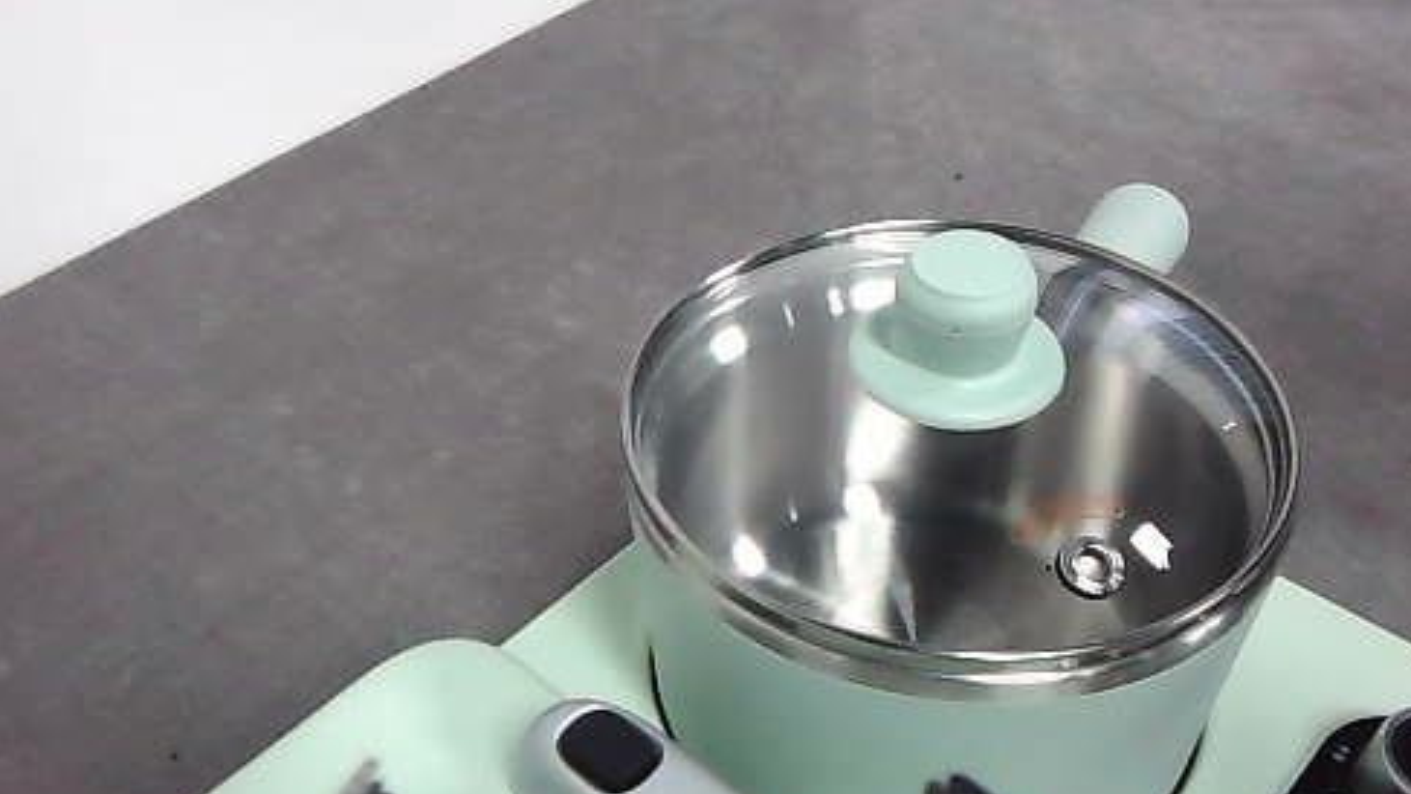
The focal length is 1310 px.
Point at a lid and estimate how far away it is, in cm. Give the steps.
Location: (908, 392)
Edges: (627, 454), (1293, 454)
Size in pixels = 1293 - 627 = 666 px
Actual size ≈ 15.3 cm
Depth = focal length * actual size / size in pixels = 1310 * 15.3 / 666 = 30.1 cm
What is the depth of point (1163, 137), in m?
0.67
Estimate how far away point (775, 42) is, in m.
0.77
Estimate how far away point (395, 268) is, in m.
0.63
